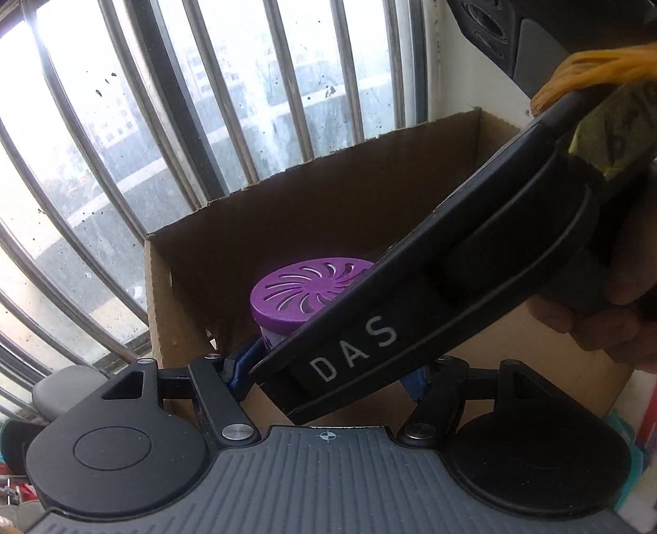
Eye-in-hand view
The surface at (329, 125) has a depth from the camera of 603 millimetres.
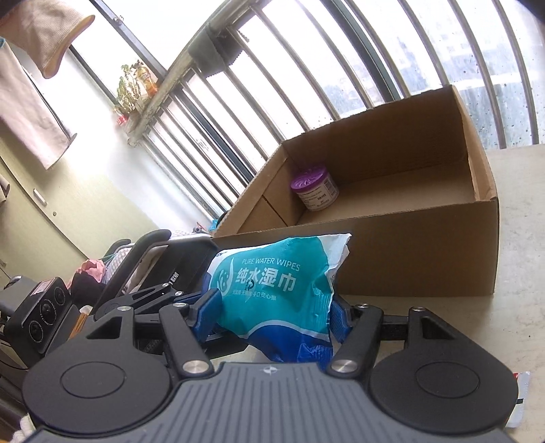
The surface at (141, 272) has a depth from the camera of 527 millimetres.
